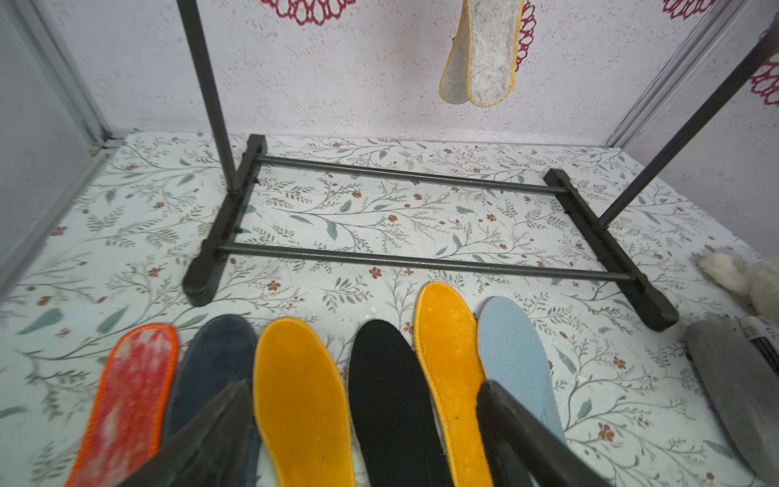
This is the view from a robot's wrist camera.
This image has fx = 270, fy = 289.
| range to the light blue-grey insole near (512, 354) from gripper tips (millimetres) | 262 |
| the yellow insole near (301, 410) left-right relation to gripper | left |
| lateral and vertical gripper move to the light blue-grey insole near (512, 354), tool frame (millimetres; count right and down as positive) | 155, 149 |
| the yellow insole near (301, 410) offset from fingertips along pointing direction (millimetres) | 88 |
